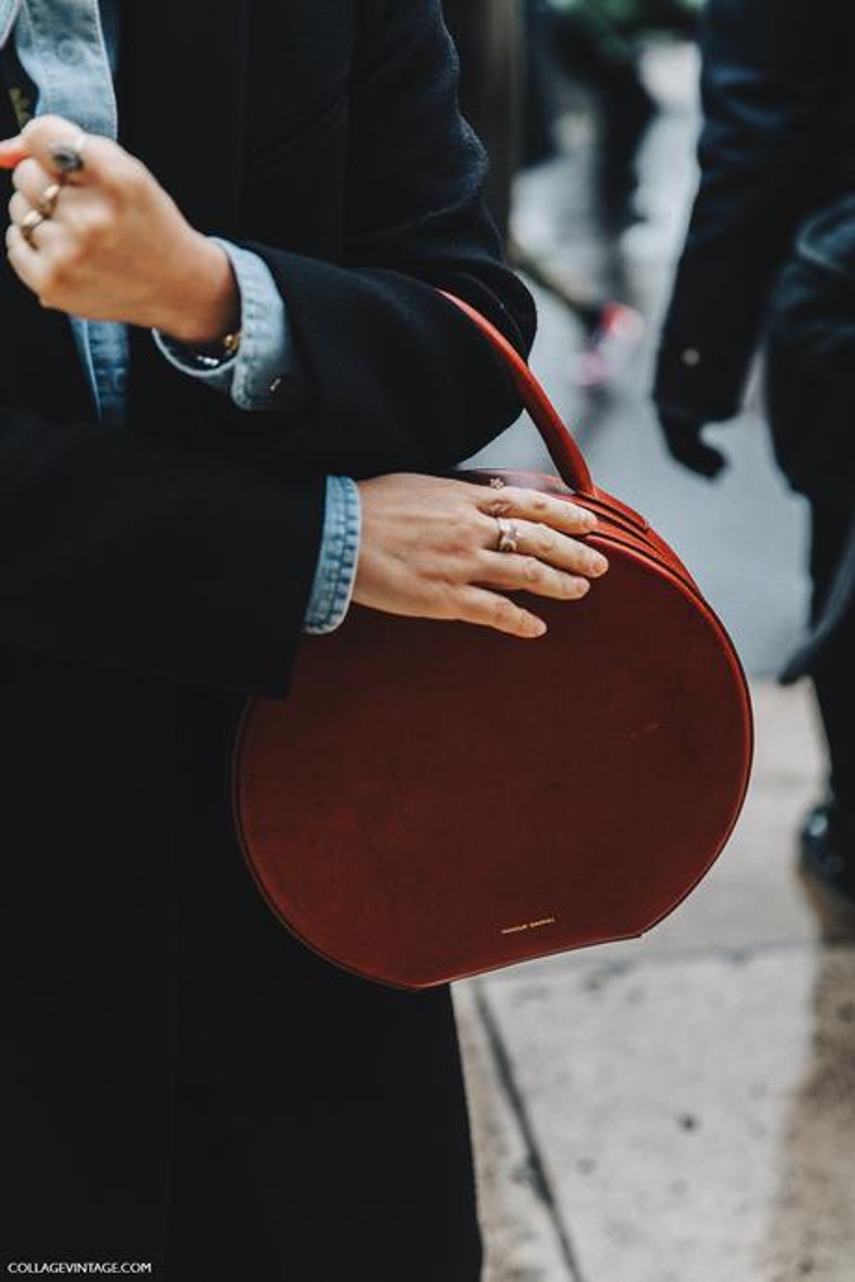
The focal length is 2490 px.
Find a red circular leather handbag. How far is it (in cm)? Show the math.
Position in the image: (502, 762)
Endpoints: (279, 913), (714, 617)
Apparent span = √((714 - 279)² + (913 - 617)²) = 526 px
Actual span ≈ 33.2 cm
Distance = focal length × actual span / apparent span = 2490 × 33.2 / 526 = 157.2 cm
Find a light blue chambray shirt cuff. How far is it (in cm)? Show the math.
Position in the image: (255, 339)
Endpoints: (244, 407), (253, 253)
Apparent span = √((253 - 244)² + (407 - 253)²) = 154 px
Actual span ≈ 8.7 cm
Distance = focal length × actual span / apparent span = 2490 × 8.7 / 154 = 140.7 cm
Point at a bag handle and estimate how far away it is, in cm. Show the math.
Position in the image: (536, 405)
Endpoints: (445, 290), (593, 497)
Apparent span = √((593 - 445)² + (497 - 290)²) = 254 px
Actual span ≈ 15.5 cm
Distance = focal length × actual span / apparent span = 2490 × 15.5 / 254 = 151.9 cm
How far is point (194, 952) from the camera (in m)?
1.634
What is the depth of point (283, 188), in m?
1.479
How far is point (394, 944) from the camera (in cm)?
161.9
